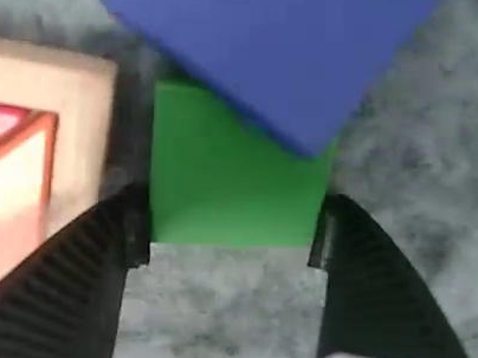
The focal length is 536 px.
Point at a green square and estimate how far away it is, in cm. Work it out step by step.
Pixel: (230, 177)
Opposite edges: (151, 160), (329, 169)
Apparent size = √((329 − 151)² + (169 − 160)²) = 178 px
Physical size ≈ 3.5 cm
Distance from the camera = focal length × physical size ÷ apparent size = 536 × 3.5 ÷ 178 = 10.5 cm
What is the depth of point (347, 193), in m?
0.119
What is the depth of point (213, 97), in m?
0.101
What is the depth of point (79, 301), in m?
0.091
